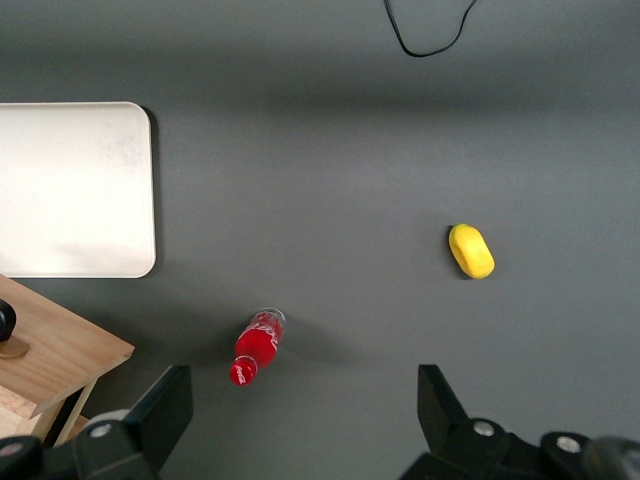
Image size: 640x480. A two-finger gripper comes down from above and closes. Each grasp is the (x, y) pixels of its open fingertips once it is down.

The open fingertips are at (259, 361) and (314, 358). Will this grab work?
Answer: No

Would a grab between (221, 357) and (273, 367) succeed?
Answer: Yes

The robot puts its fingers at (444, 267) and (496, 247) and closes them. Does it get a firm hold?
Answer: Yes

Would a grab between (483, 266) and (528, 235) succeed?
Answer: No

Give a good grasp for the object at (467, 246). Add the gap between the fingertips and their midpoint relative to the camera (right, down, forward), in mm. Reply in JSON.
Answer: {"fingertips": [[453, 269], [481, 228]], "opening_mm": 74, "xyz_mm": [214, 13, 578]}

